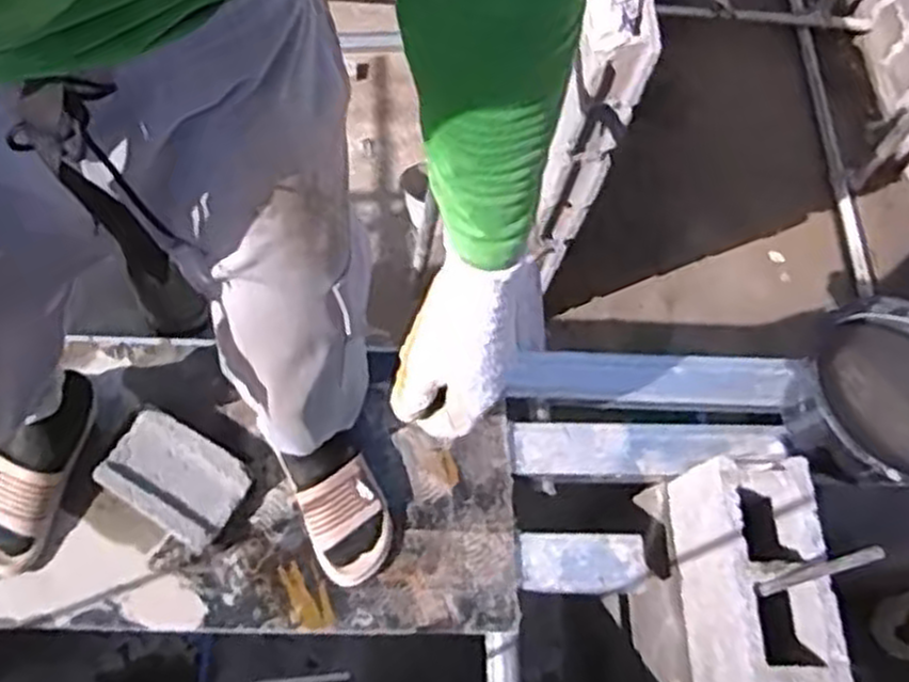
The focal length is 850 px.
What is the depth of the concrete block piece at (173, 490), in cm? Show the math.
Edges: (120, 436), (232, 517)
Actual size ≈ 19.2 cm
Size in pixels = √((232 - 120)² + (517 - 436)²) = 138 px
Distance from the camera = focal length × actual size / size in pixels = 850 × 19.2 / 138 = 118.3 cm
